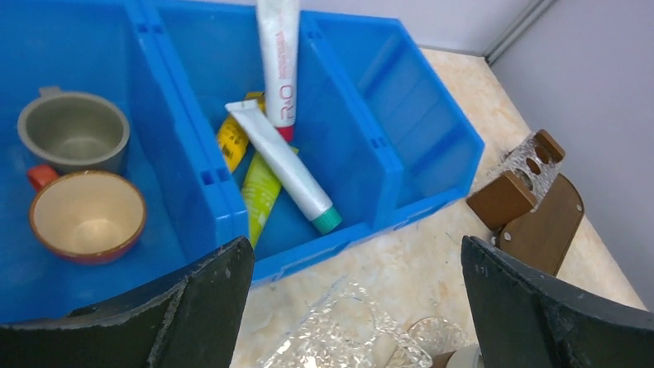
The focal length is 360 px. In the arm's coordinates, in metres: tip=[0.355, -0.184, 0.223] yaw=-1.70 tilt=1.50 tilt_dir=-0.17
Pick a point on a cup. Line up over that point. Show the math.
Cup: at (88, 206)
Where the gripper would land: (251, 348)
Offset right in the picture ≈ -0.137 m
Offset up in the picture ≈ 0.066 m
Picture right, in the arm's axes = (cos(yaw), sin(yaw)) = (cos(-1.70), sin(-1.70)) = (-0.129, -0.992)
Picture up, in the arm's axes = (-sin(yaw), cos(yaw)) = (0.992, -0.129)
Move = offset right · picture right + offset up · picture up = -0.137 · (-0.129, -0.992) + 0.066 · (0.992, -0.129) = (0.083, 0.127) m
Goal = tip + move = (0.355, -0.184) + (0.083, 0.127) = (0.438, -0.057) m
Length of the move = √(0.083² + 0.127²) = 0.152 m
Already lined up (within 0.02 m)? 0.152 ≥ 0.02, so no
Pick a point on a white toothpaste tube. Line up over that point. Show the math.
White toothpaste tube: at (307, 194)
Where the gripper would land: (251, 348)
Offset right in the picture ≈ 0.024 m
Offset up in the picture ≈ 0.140 m
Picture right, in the arm's axes = (cos(yaw), sin(yaw)) = (cos(-1.70), sin(-1.70)) = (-0.129, -0.992)
Picture up, in the arm's axes = (-sin(yaw), cos(yaw)) = (0.992, -0.129)
Move = offset right · picture right + offset up · picture up = 0.024 · (-0.129, -0.992) + 0.140 · (0.992, -0.129) = (0.136, -0.042) m
Goal = tip + move = (0.355, -0.184) + (0.136, -0.042) = (0.491, -0.226) m
Length of the move = √(0.136² + (-0.042)²) = 0.142 m
Already lined up (within 0.02 m)? 0.142 ≥ 0.02, so no
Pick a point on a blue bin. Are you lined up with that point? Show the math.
Blue bin: at (76, 43)
Where the gripper would land: (251, 348)
Offset right in the picture ≈ -0.185 m
Offset up in the picture ≈ 0.182 m
Picture right, in the arm's axes = (cos(yaw), sin(yaw)) = (cos(-1.70), sin(-1.70)) = (-0.129, -0.992)
Picture up, in the arm's axes = (-sin(yaw), cos(yaw)) = (0.992, -0.129)
Move = offset right · picture right + offset up · picture up = -0.185 · (-0.129, -0.992) + 0.182 · (0.992, -0.129) = (0.204, 0.160) m
Goal = tip + move = (0.355, -0.184) + (0.204, 0.160) = (0.559, -0.024) m
Length of the move = √(0.204² + 0.160²) = 0.259 m
Lined up (within 0.02 m)? 0.259 ≥ 0.02, so no
